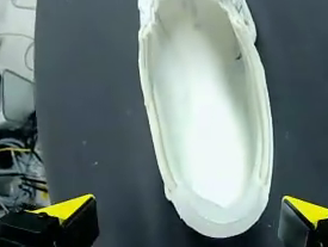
[request] Looking at this photo, what's the depth of the point at (257, 4) (inches)? Format: JSON
[reply] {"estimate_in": 9.5}
[request] which one is more distant the point at (49, 59) or the point at (273, 152)
Format: JSON
[reply] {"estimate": "point at (49, 59)"}
[request] What depth would a depth sensor at the camera report for the point at (94, 70) (inches)? Format: JSON
[reply] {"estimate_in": 10.6}
[request] Distance of the point at (255, 13) from the lens (inches)? Format: JSON
[reply] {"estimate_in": 9.5}
[request] Say whether the point at (74, 152) is located less than 5 inches from the camera that shot this. Format: JSON
[reply] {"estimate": false}
[request] Compute the depth of the point at (137, 222) in camera coordinates. In inches, please. Format: JSON
[reply] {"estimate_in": 9.3}
[request] How far would I have to move to get from the point at (94, 70) to the point at (255, 13) in a straight line (inches)? Format: JSON
[reply] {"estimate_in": 7.4}
